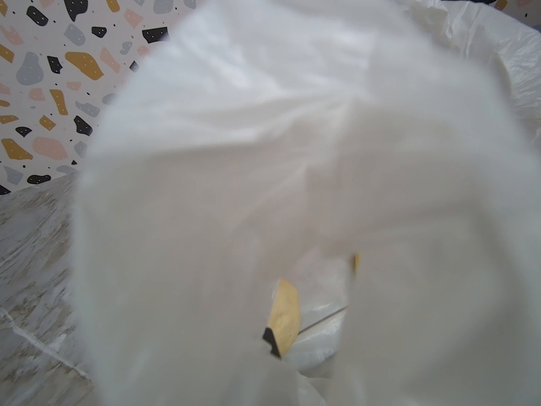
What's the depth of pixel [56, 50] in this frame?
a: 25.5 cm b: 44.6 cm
b
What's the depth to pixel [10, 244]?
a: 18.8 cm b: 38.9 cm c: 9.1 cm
b
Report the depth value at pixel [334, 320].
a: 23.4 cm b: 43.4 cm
a
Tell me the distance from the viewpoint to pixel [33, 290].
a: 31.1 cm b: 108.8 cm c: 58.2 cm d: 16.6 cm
a
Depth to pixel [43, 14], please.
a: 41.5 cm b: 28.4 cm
a
